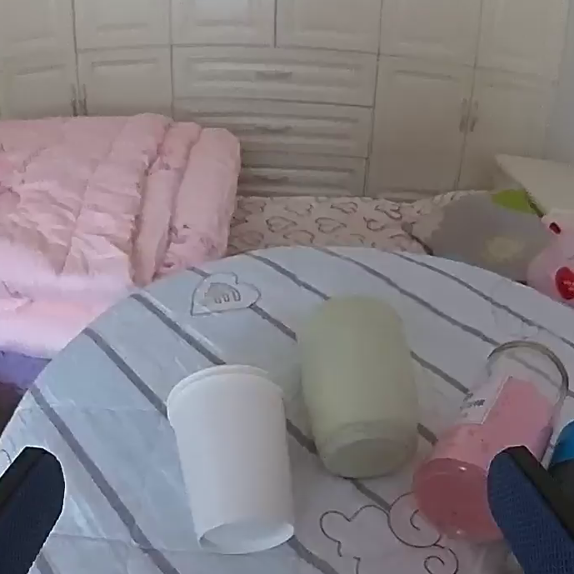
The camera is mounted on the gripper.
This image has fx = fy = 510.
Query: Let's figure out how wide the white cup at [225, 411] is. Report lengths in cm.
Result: It's about 5.9 centimeters across.
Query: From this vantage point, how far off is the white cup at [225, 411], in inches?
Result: Close to 10.9 inches.
